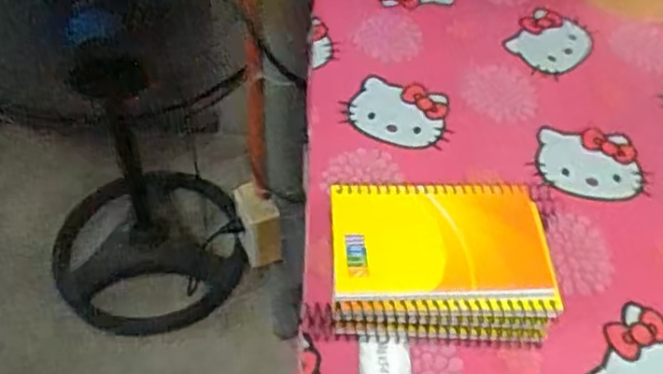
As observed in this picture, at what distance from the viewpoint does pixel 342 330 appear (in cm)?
40.7

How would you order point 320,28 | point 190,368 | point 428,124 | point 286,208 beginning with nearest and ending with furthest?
point 428,124 < point 320,28 < point 286,208 < point 190,368

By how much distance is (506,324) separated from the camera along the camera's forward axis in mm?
397

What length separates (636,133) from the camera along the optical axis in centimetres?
53.4

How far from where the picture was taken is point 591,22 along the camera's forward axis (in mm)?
618

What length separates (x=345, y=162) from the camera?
1.661ft

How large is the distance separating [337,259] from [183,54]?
0.643 metres

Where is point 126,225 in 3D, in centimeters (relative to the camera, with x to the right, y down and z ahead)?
(-46.6, 8.8, 149.4)

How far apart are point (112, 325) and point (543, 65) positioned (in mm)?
1114

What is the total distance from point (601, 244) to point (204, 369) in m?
1.027

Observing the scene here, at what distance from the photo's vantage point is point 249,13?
788 mm

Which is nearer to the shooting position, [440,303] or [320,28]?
[440,303]

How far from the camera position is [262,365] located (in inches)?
51.38

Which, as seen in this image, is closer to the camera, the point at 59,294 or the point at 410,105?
the point at 410,105

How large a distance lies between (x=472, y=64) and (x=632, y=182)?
16.9 centimetres

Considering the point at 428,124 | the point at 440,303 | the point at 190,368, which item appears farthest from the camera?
the point at 190,368

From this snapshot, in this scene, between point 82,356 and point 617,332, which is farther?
point 82,356

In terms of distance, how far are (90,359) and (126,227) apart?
0.974 ft

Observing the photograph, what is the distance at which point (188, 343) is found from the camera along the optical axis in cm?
135.8

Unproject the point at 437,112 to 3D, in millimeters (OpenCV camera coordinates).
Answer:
(87, -61, 540)

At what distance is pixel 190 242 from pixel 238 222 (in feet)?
1.468

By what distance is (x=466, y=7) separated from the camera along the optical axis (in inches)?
24.94

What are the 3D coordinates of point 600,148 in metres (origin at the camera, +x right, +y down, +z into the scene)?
(0.214, -0.031, 0.521)
